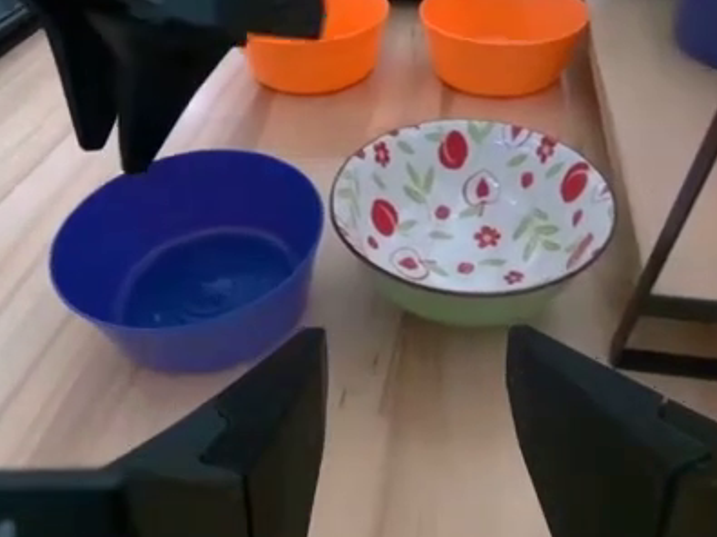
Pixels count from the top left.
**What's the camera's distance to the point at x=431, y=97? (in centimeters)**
42.1

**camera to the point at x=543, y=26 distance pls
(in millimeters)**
441

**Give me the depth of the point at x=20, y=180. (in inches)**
14.6

